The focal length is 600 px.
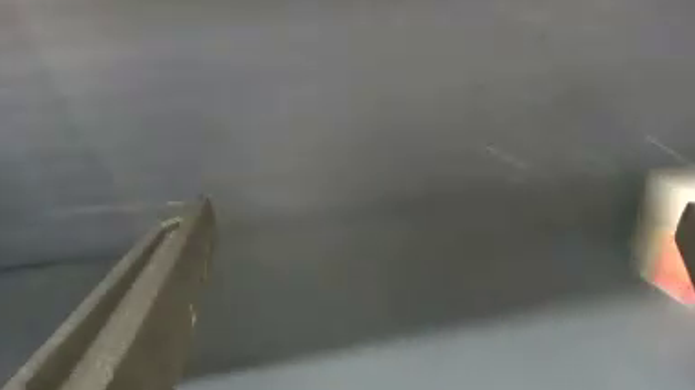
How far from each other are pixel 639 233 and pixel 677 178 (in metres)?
0.078

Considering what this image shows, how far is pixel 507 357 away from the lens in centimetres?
46.8

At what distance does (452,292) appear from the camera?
519 millimetres

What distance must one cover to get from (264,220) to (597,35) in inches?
13.76

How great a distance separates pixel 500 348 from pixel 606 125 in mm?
227

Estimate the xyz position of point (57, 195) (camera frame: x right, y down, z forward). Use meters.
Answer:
(-0.274, 0.002, 0.601)

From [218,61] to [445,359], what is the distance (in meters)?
0.299

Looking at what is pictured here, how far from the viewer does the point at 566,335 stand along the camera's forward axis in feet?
1.555

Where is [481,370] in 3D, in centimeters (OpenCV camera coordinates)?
(10.7, 14.0, 46.3)

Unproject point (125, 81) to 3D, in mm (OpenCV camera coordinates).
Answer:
(-178, -90, 514)

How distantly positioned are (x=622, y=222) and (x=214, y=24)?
1.307 ft

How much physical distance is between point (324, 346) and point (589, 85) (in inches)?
12.52

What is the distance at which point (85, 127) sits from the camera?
54.6cm

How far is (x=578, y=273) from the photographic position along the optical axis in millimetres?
516

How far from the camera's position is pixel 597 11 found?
0.471 meters

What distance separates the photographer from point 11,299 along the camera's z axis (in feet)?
1.944

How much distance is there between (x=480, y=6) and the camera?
471 mm

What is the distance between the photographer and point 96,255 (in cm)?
62.5
